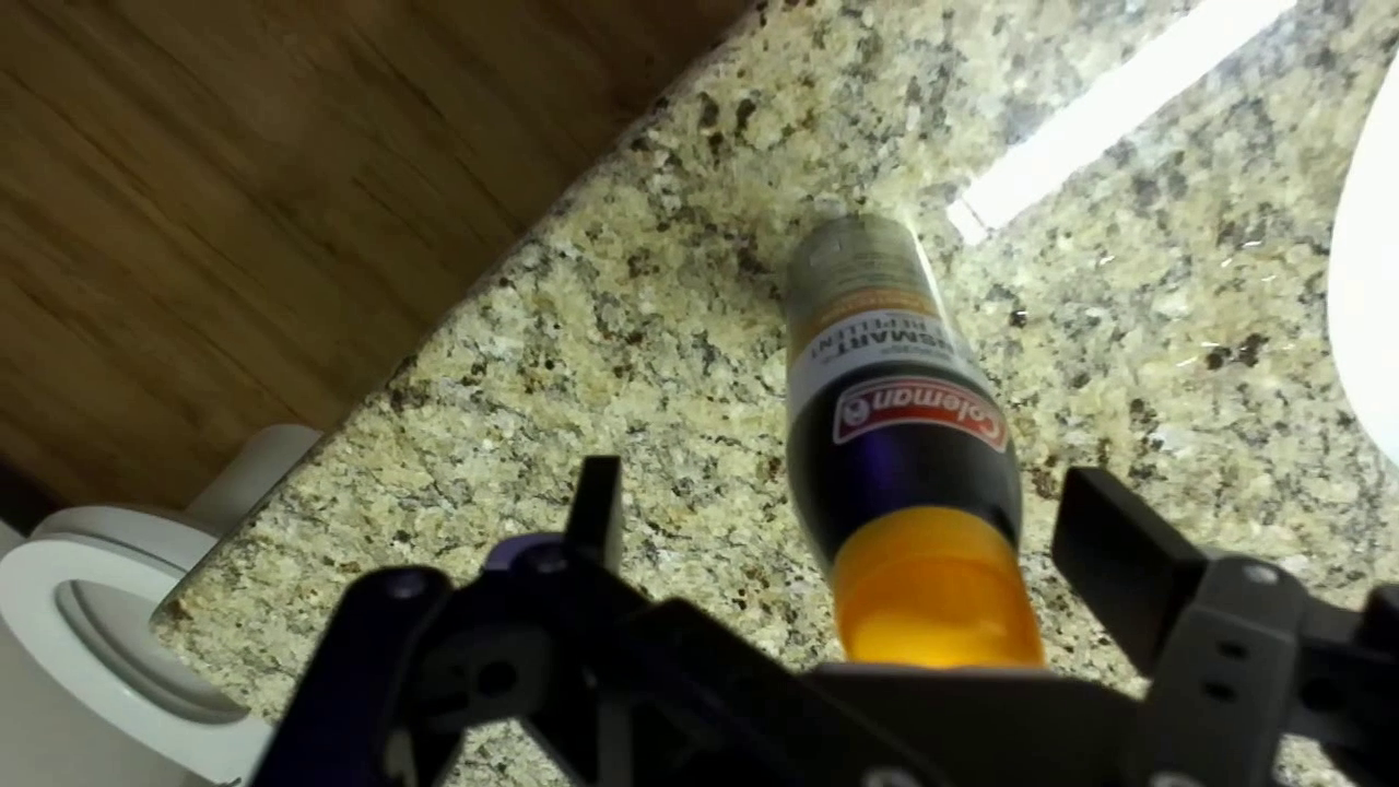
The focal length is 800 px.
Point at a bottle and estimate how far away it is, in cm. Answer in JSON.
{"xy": [901, 451], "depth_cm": 16.4}
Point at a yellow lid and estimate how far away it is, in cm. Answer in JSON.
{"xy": [935, 610], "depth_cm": 13.3}
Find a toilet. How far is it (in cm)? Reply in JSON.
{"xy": [104, 559], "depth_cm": 100.2}
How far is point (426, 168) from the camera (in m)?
1.19
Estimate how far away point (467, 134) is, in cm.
115.9
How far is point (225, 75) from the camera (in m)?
1.15
